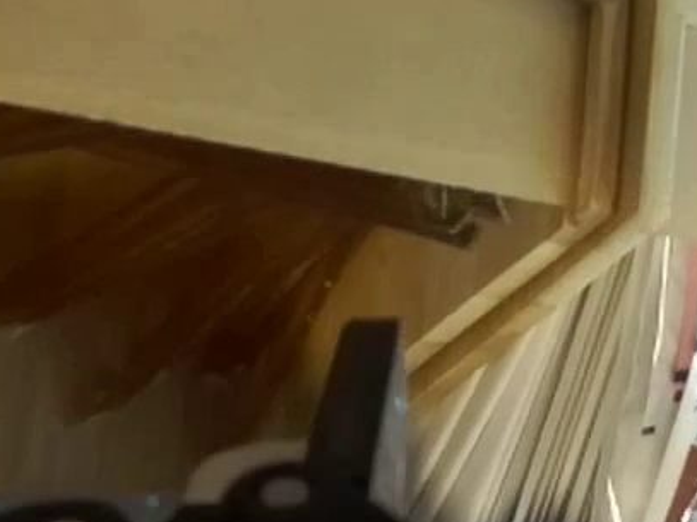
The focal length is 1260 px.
**Question:** Give me the direct distance from the point at <208, 343> to the point at <396, 79>. (in cm) A rough figure will do.
**Answer:** 14 centimeters.

**Question:** How far is the point at <211, 225> from where the picture was taken in cm? A rough figure will do.
**Answer:** 30 centimeters.

**Question:** Camera distance of the point at <35, 221> in cm? A rough figure will do.
**Answer:** 33 centimeters.

**Question:** i need the depth for the point at <346, 308>
(in cm) A rough figure will do.
**Answer:** 31 centimeters.

**Question:** Could you tell me how far apart the point at <35, 221> and the point at <211, 225> really are in cm? A rough figure will do.
**Answer:** 6 centimeters.

**Question:** What's the distance between the point at <437, 401> and the point at <500, 331> in cm? A rough figure will do.
**Answer:** 3 centimeters.

**Question:** Say whether the point at <208, 343> sits closer to the lens than the point at <500, 331> does. (yes/no)
**Answer:** No.

**Question:** distance from camera to the point at <396, 79> in cm? A rough figure will do.
**Answer:** 22 centimeters.

